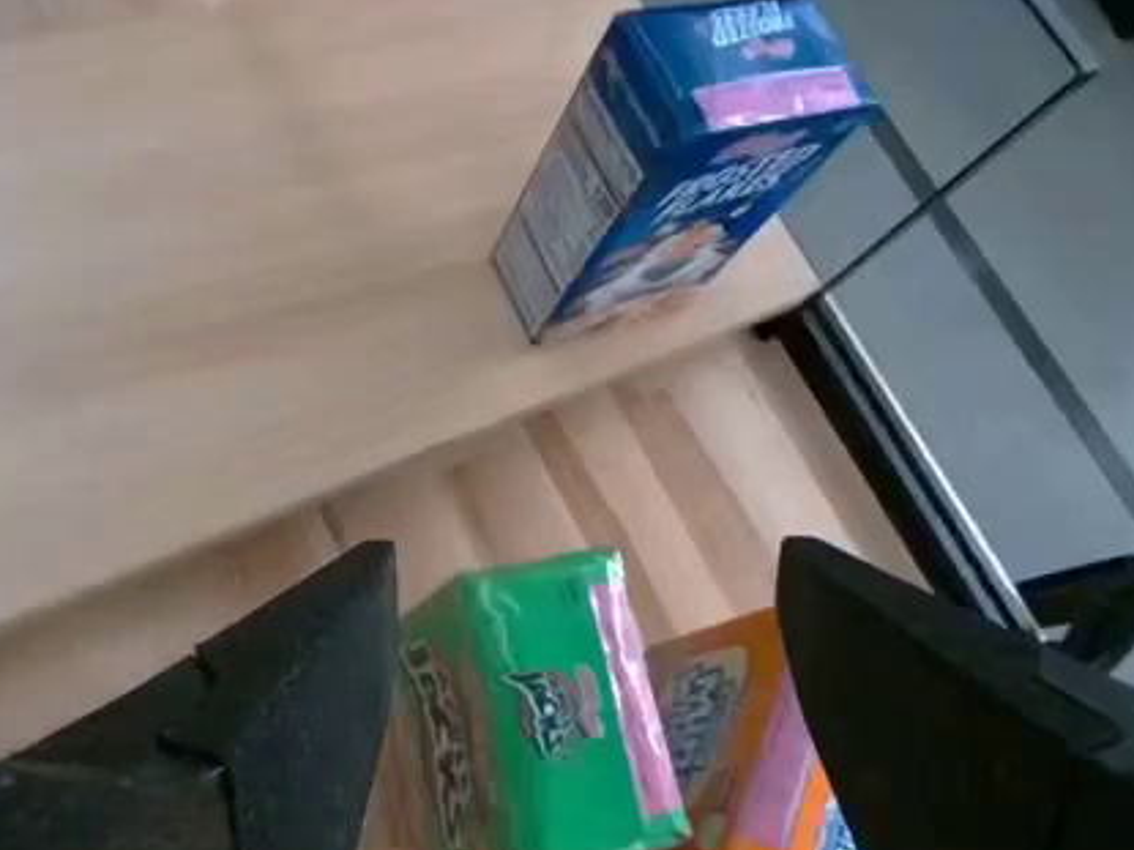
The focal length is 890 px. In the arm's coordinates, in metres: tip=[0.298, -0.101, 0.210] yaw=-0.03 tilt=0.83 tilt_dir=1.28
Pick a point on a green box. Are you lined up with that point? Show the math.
Green box: at (539, 722)
Spot straight below the gripper: (388, 727)
Gap right in the picture: about 0.023 m
Gap up in the picture: about -0.006 m
Picture right, in the arm's axes = (cos(yaw), sin(yaw)) = (cos(-0.03), sin(-0.03)) = (1.000, -0.030)
Picture up, in the arm's axes = (-sin(yaw), cos(yaw)) = (0.030, 1.000)
Move = gap right * picture right + gap up * picture up = 0.023 * (1.000, -0.030) + (-0.006) * (0.030, 1.000) = (0.023, -0.007) m
Goal = tip + move = (0.298, -0.101) + (0.023, -0.007) = (0.321, -0.108) m
Distance to move = sqrt(0.023^2 + (-0.007)^2) = 0.024 m
Lined up (within 0.02 m)? 0.024 >= 0.02, so no
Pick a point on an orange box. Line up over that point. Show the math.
Orange box: at (720, 747)
Spot straight below the gripper: (388, 727)
Gap right in the picture: about 0.079 m
Gap up in the picture: about -0.009 m
Picture right, in the arm's axes = (cos(yaw), sin(yaw)) = (cos(-0.03), sin(-0.03)) = (1.000, -0.030)
Picture up, in the arm's axes = (-sin(yaw), cos(yaw)) = (0.030, 1.000)
Move = gap right * picture right + gap up * picture up = 0.079 * (1.000, -0.030) + (-0.009) * (0.030, 1.000) = (0.079, -0.011) m
Goal = tip + move = (0.298, -0.101) + (0.079, -0.011) = (0.377, -0.112) m
Distance to move = sqrt(0.079^2 + (-0.011)^2) = 0.080 m
Lined up already (within 0.02 m)? 0.080 >= 0.02, so no
